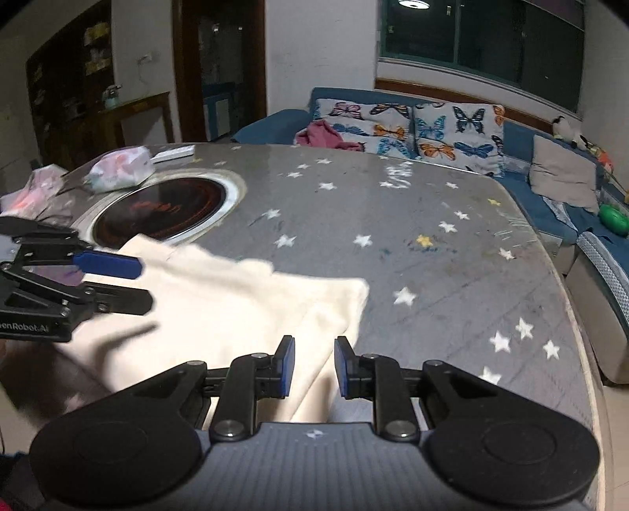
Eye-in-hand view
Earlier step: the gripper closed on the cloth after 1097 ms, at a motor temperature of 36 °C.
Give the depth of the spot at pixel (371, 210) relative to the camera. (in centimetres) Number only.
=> 38.8
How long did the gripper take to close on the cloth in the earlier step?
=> The gripper closed on the cloth after 1097 ms.
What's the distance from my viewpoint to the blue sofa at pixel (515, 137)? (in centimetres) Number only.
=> 144.6
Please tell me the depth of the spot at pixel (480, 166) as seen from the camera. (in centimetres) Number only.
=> 151.0
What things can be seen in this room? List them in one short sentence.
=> There is a table with a star pattern, a cream cloth, a round dark panel, plastic bags, a blue sofa with cushions, a window and black gripper parts.
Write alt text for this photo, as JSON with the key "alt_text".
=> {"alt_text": "Black robot grippers above a grey table with white stars and a cream cloth, with a blue sofa behind it."}
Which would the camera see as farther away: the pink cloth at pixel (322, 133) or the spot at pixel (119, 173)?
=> pink cloth
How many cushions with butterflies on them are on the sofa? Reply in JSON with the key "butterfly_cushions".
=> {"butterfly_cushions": 2}
